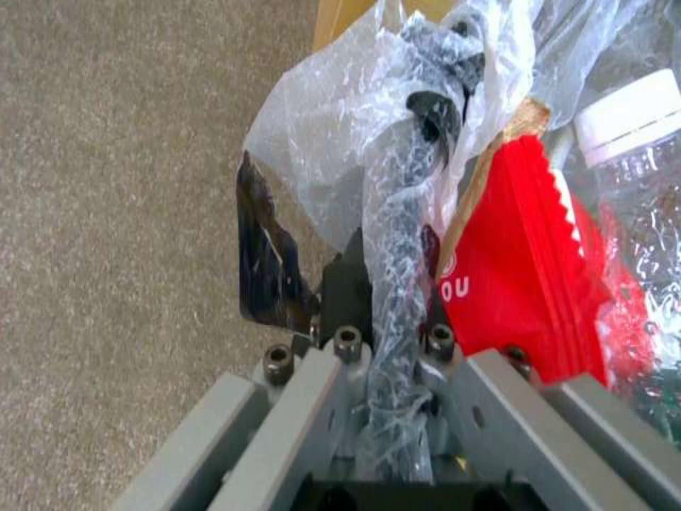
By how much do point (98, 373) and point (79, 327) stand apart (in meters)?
0.031

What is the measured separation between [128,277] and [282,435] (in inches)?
10.76

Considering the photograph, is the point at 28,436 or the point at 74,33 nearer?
the point at 28,436

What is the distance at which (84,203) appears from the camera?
0.287 meters

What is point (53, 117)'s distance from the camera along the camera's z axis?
0.957ft

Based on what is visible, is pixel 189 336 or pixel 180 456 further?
pixel 189 336

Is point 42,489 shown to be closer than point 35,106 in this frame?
Yes

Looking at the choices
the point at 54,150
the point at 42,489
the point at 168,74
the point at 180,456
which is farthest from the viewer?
the point at 168,74

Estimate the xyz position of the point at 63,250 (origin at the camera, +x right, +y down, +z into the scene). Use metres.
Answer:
(-0.223, -0.003, 0.276)

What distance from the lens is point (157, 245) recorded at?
0.976 ft

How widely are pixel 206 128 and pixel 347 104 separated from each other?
0.818 feet

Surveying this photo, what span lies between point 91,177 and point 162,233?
6.7cm

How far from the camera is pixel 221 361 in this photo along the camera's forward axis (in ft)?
0.972

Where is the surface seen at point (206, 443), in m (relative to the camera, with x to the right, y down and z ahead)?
(-0.027, 0.028, 0.069)

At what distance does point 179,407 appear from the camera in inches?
11.03

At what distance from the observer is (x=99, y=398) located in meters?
0.265

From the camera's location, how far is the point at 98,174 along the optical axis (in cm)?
29.4

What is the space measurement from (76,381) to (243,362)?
12.5 centimetres

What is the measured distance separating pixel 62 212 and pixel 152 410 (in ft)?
0.469

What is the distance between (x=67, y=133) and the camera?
29.3 cm

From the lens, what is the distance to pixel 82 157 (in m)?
0.293

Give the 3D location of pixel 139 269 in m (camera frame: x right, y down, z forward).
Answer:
(-0.169, 0.008, 0.290)

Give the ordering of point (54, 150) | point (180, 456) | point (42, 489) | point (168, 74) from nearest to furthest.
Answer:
point (180, 456) → point (42, 489) → point (54, 150) → point (168, 74)
